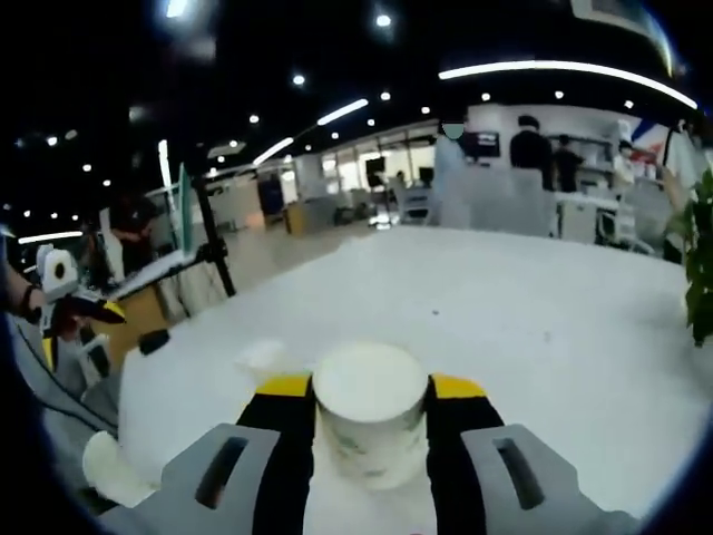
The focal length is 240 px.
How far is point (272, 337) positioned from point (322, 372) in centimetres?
35.6

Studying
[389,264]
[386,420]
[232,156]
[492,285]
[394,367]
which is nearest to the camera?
[386,420]

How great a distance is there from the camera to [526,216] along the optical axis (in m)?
0.743

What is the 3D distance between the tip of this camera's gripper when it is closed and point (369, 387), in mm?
40

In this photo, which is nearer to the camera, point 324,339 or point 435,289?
point 324,339

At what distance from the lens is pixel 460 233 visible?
883 millimetres

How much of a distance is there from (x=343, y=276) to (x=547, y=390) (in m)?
0.536

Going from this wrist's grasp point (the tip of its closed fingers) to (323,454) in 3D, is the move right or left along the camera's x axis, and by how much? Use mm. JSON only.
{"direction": "left", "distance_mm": 58}

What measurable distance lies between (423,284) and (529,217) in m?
0.583

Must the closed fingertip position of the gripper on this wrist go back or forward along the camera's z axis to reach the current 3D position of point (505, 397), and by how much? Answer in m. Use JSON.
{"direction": "forward", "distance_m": 0.085}

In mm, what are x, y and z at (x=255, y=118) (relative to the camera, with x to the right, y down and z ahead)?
(-2115, -2860, 3388)

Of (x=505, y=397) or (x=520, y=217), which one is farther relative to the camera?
(x=520, y=217)

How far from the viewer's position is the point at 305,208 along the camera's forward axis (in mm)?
4761

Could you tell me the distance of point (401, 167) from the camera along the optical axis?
16.165 feet

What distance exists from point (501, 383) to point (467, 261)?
1.396 feet

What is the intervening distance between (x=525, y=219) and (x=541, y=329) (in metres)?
0.624

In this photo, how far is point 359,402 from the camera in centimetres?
8.4

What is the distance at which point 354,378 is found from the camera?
0.094 meters

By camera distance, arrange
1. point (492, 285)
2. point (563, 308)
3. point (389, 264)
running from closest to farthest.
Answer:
point (563, 308) < point (492, 285) < point (389, 264)

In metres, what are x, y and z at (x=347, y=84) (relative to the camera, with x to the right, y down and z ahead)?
(-0.352, -3.068, 2.978)

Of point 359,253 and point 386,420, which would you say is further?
point 359,253

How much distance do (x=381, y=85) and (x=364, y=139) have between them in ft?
5.850

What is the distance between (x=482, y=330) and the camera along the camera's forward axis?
33.7cm

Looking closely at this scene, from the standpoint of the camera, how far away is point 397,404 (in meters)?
0.083

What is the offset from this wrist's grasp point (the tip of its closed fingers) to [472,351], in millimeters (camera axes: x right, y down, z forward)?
(137, 59, 172)

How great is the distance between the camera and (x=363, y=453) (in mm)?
88

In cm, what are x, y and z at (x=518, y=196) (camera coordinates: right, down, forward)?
(58.0, -28.8, 75.0)
